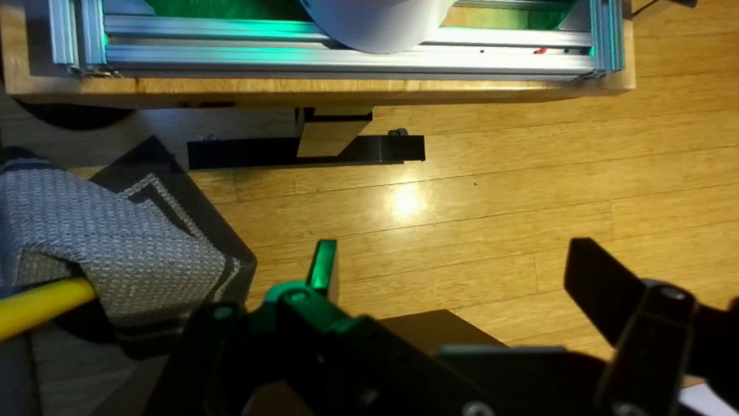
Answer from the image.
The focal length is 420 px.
please estimate depth for pixel 526,46
Report lengths in m. Digits only. Answer: 0.41
What distance separates pixel 70,229 from the camera (m)? Digits only. Answer: 0.93
How far is pixel 723,171 away from pixel 526,46 (m)? Digits only. Answer: 1.69
Is it pixel 189,251 or pixel 565,136 that's farther from the camera? Answer: pixel 565,136
please estimate depth for pixel 723,171
Report lengths in m. Digits only. Answer: 1.61
Please tell me the depth of pixel 552,299 as seen from the camera. Report lengths in m. Digits only. Answer: 1.46
What's the distance between pixel 712,236 and pixel 552,299 (m)? Digits only. Answer: 0.72
Now find how far pixel 565,136 is from pixel 189,251. Report lengths in m. Digits only. Answer: 1.25
